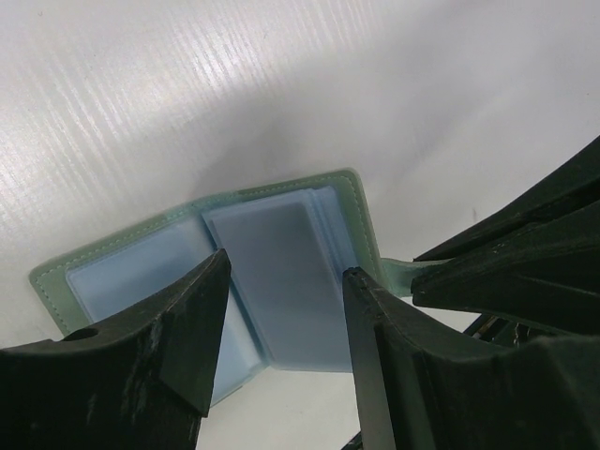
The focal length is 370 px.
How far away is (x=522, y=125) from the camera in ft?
0.988

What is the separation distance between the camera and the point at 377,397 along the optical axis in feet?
0.296

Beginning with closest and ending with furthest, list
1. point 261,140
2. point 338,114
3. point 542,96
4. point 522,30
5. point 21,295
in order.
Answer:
point 21,295 → point 261,140 → point 338,114 → point 522,30 → point 542,96

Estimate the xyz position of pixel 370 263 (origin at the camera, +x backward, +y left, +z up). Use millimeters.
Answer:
(-150, -28, -14)

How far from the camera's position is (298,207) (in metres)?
0.147

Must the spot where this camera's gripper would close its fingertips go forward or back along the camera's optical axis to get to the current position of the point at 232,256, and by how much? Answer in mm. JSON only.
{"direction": "forward", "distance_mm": 31}

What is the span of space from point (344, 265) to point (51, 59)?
14.3 centimetres

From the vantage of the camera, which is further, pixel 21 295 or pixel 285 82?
pixel 285 82

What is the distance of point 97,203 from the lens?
0.158 meters

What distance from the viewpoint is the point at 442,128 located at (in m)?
0.255

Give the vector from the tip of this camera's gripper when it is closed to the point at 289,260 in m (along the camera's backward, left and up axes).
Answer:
(-0.014, 0.000, 0.005)

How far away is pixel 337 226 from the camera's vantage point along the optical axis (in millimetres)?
146

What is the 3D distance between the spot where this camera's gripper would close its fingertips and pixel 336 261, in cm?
2.1

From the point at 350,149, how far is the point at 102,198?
0.135m

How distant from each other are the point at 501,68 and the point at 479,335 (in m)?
0.219

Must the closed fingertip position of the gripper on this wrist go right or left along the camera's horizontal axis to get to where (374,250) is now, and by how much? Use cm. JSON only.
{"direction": "right", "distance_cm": 3.6}

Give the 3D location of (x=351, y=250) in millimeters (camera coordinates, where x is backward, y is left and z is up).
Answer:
(-150, -20, -9)

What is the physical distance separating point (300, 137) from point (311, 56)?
0.144 feet

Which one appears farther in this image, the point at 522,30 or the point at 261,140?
the point at 522,30

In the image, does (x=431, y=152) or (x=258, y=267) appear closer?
(x=258, y=267)

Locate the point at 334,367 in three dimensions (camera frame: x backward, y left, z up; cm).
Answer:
(-18.4, -1.6, -6.9)

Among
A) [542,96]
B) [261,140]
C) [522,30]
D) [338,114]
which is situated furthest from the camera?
[542,96]

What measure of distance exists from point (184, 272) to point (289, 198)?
0.065m

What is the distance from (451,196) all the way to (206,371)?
0.721ft

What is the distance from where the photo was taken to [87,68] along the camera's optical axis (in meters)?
0.150

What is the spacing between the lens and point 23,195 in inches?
5.70

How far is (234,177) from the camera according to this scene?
0.187 metres
